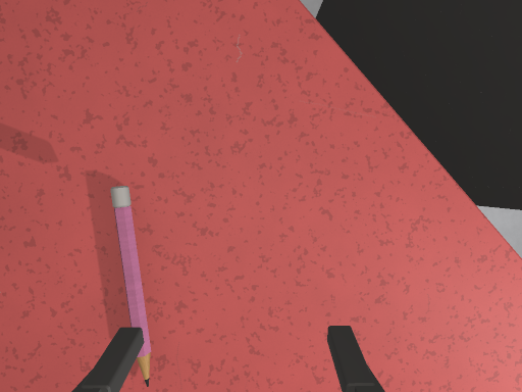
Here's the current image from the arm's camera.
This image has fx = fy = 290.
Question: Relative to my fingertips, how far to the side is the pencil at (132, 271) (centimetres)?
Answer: Around 6.2 cm left.

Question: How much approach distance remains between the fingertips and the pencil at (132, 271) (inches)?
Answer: About 2.1 in along the axis.

